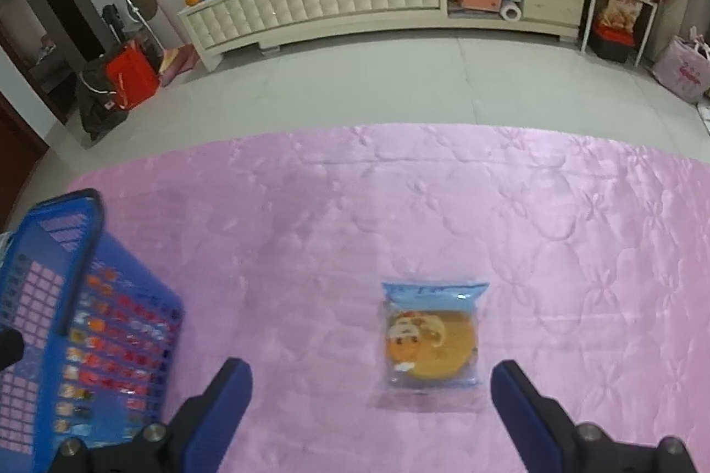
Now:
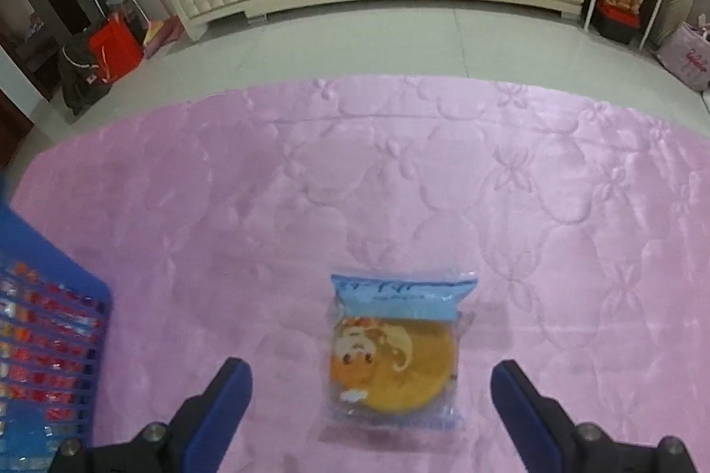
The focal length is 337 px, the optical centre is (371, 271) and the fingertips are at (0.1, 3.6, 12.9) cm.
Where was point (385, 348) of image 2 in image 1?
[425, 331]
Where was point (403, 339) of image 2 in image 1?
[438, 324]
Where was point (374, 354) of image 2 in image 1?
[418, 336]
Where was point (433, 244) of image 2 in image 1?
[455, 259]
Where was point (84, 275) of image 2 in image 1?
[162, 287]
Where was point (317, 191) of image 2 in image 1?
[364, 220]
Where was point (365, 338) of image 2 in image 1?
[411, 325]
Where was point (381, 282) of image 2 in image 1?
[419, 287]
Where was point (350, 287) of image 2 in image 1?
[397, 290]
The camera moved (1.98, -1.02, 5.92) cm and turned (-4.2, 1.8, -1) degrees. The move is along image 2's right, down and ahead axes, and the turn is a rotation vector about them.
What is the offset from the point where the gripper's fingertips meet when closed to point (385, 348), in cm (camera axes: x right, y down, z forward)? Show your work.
In image 1: (425, 331)
Lens distortion: small
Corrected for the turn = (425, 331) rotated by (4.2, -1.8, 1) degrees = (413, 306)
Shift in y = 306 - 348 = -42 px
Pixels from centre = 306 - 271 = 35 px
Depth = (focal length × move down - pixels from centre × move ahead) / shift = (337 × (-1.02) - 35 × 5.92) / (-42) = (-343.74 - 207.2) / (-42) = -550.94 / (-42) = 13.1 cm
Right of the camera = (x - centre x) × depth / focal length = (385 - 371) × 13.1 / 337 = 0.5 cm
Down from the camera = (y - centre y) × depth / focal length = (348 - 271) × 13.1 / 337 = 3.0 cm
From the fingertips = (right, down, depth) - fingertips = (0.5, 3.0, 13.1) - (0.1, 3.6, 12.9) = (0.4, -0.6, 0.2) cm
Between the fingers? yes
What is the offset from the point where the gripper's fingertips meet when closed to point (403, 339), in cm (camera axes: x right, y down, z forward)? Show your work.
In image 1: (438, 324)
Lens distortion: small
Corrected for the turn = (438, 324) rotated by (4.2, -1.8, 1) degrees = (426, 300)
Shift in y = 300 - 339 = -39 px
Pixels from centre = 300 - 271 = 29 px
Depth = (focal length × move down - pixels from centre × move ahead) / shift = (337 × (-1.02) - 29 × 5.92) / (-39) = (-343.74 - 171.68) / (-39) = -515.42 / (-39) = 13.2 cm
Right of the camera = (x - centre x) × depth / focal length = (403 - 371) × 13.2 / 337 = 1.3 cm
Down from the camera = (y - centre y) × depth / focal length = (339 - 271) × 13.2 / 337 = 2.7 cm
From the fingertips = (right, down, depth) - fingertips = (1.3, 2.7, 13.2) - (0.1, 3.6, 12.9) = (1.2, -0.9, 0.3) cm
Between the fingers? yes
